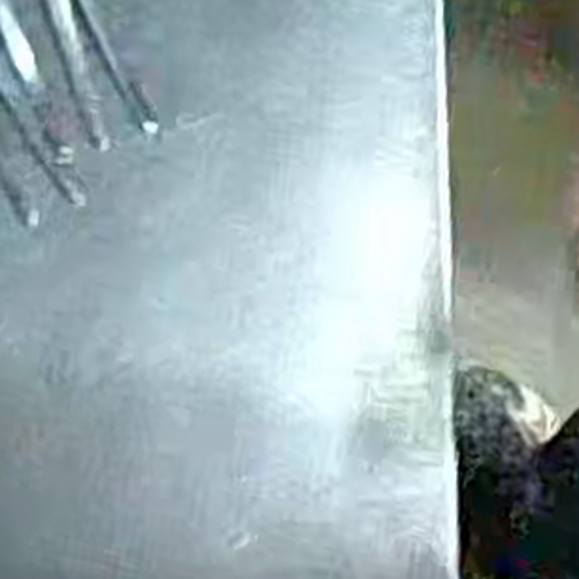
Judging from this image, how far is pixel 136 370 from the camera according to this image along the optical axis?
1.679ft

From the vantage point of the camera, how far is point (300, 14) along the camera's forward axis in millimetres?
569

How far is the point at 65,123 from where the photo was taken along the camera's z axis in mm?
539

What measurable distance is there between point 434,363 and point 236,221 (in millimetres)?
90

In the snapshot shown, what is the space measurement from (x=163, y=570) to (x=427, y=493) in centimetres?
9.6

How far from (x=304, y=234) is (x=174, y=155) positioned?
58mm

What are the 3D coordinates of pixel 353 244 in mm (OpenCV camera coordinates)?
(23, -17, 536)

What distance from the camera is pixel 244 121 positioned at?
1.815ft

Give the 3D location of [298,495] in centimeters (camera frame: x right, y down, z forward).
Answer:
(0.3, 7.2, 50.2)

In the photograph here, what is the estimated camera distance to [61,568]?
0.49 m

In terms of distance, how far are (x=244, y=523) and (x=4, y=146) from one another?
6.61 inches

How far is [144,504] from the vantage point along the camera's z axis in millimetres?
499

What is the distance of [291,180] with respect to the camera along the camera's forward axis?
0.55m

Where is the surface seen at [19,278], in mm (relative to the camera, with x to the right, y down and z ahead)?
(-99, -4, 518)

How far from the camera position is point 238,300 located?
52.5 cm

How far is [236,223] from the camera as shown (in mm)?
537
